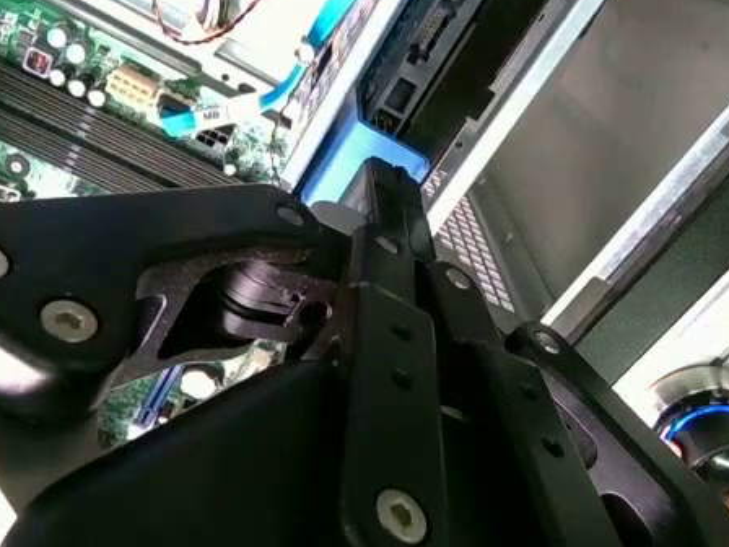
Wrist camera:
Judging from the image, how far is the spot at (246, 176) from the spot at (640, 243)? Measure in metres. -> about 0.195 metres
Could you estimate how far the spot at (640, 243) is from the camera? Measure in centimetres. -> about 16.3 centimetres
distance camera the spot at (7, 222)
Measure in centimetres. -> about 7.7 centimetres
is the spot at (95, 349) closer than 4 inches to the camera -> yes
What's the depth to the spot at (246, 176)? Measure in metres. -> about 0.306 metres
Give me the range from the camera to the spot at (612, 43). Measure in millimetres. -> about 248 millimetres
